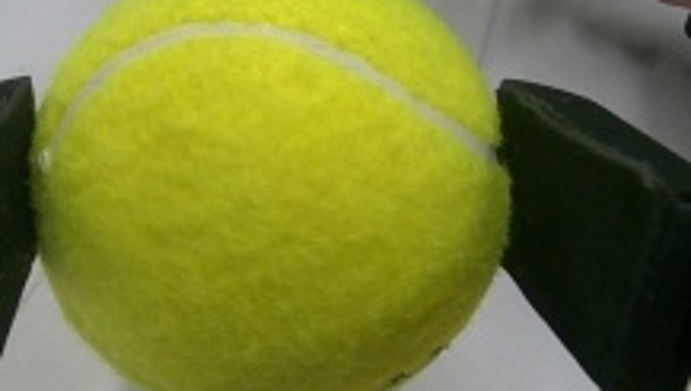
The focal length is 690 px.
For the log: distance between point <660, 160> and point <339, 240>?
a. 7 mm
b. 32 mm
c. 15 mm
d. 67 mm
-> b.
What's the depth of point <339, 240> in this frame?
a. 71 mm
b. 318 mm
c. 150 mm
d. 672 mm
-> a.
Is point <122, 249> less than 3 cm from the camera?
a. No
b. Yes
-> a.
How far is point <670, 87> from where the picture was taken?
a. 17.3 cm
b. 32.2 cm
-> b.
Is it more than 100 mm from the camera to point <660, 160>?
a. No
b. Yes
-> a.
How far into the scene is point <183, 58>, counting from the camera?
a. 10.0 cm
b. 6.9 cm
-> b.
